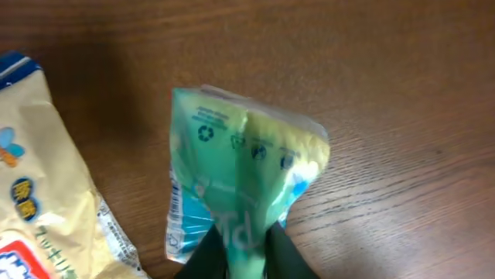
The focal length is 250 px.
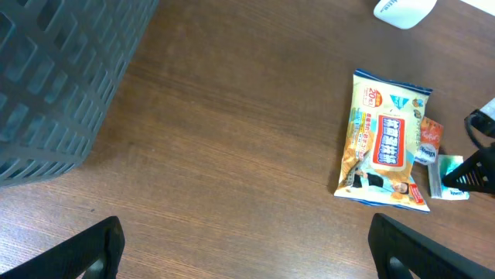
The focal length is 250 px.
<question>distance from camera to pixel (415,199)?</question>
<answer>39.7 cm</answer>
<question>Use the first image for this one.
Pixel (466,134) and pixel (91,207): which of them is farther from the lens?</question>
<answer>Pixel (466,134)</answer>
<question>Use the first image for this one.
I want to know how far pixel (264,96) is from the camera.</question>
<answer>18.2 cm</answer>
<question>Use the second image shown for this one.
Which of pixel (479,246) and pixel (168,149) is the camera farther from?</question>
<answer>Pixel (479,246)</answer>
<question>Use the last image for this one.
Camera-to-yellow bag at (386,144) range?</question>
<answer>39.6 cm</answer>
